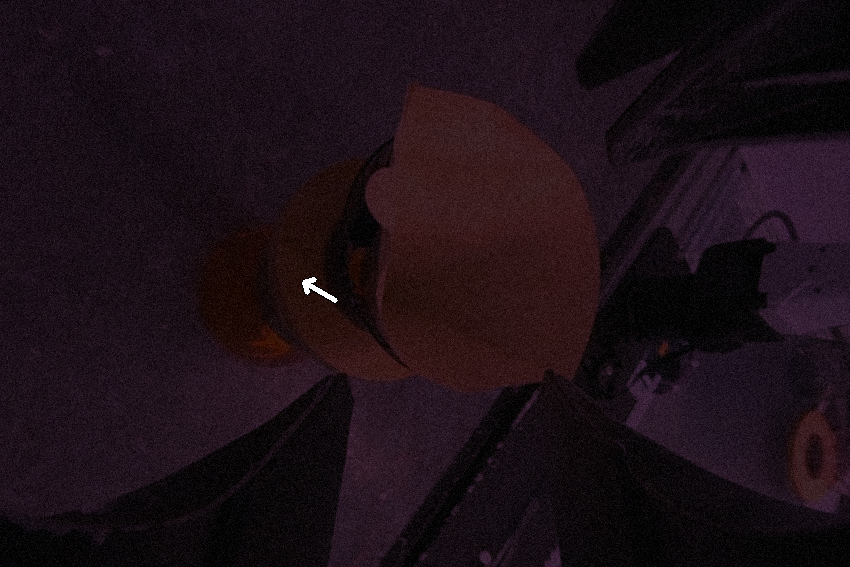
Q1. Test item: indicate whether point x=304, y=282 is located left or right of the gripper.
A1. left

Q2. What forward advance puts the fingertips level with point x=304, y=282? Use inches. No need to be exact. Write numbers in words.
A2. three inches

